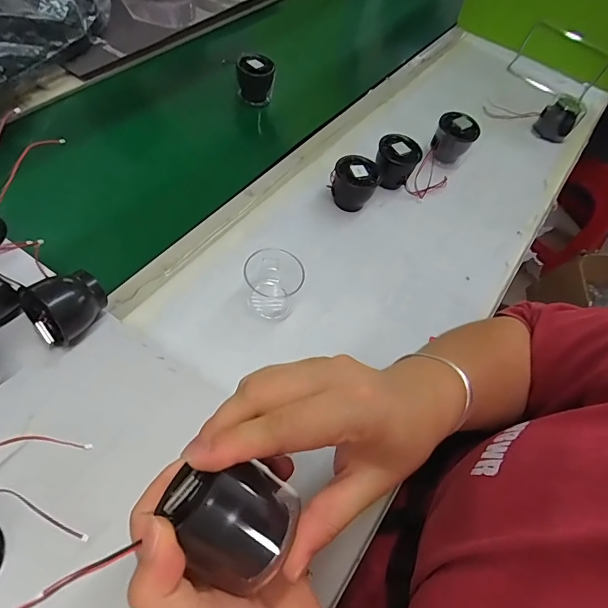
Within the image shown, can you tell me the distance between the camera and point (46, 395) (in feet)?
1.155

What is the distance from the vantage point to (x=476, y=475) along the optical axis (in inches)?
11.56

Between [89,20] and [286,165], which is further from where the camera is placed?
[89,20]

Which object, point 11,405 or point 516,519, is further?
point 11,405

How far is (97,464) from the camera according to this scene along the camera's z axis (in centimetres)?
34.0

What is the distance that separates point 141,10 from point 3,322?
62.0 cm

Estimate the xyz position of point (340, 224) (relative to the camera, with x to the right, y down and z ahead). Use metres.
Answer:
(0.046, -0.100, 0.535)

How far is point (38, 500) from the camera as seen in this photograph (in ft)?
1.029

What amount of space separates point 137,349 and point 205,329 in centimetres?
7.3

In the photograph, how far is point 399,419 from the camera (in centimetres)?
21.5

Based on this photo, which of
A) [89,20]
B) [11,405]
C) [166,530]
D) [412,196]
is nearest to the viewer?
[166,530]

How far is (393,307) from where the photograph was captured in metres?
0.473

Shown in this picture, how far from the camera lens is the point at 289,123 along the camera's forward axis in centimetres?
133.7

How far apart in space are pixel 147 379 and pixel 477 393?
270mm

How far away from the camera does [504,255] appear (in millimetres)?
544

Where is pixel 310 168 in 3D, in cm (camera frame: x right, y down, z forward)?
(0.9, -19.1, 60.3)

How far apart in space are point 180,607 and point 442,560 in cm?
17.1

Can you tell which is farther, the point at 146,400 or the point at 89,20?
the point at 89,20

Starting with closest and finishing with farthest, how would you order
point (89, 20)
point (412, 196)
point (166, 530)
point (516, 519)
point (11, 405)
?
point (166, 530)
point (516, 519)
point (11, 405)
point (412, 196)
point (89, 20)

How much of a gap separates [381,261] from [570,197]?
1.357m

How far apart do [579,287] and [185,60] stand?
1.199 metres

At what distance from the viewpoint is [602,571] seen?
20.5cm

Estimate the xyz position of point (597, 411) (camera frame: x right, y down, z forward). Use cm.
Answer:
(18.3, 6.7, 26.6)
